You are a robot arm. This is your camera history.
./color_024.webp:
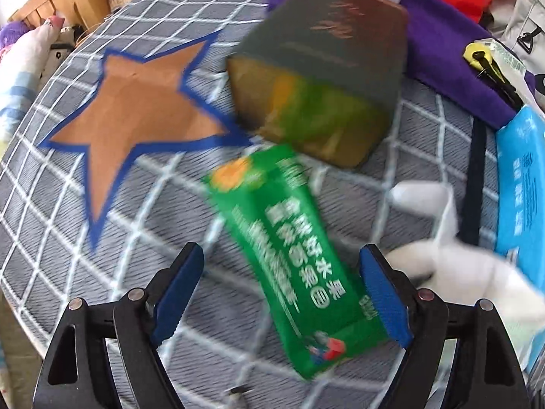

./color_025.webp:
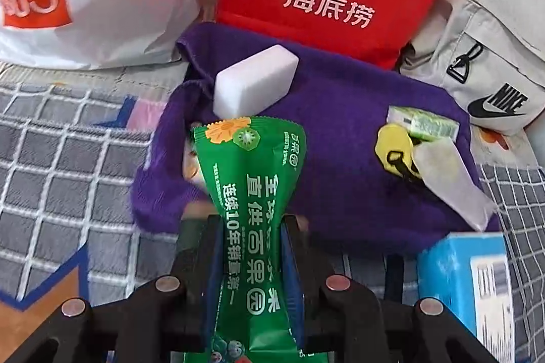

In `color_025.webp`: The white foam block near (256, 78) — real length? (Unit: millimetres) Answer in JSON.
{"value_mm": 89}
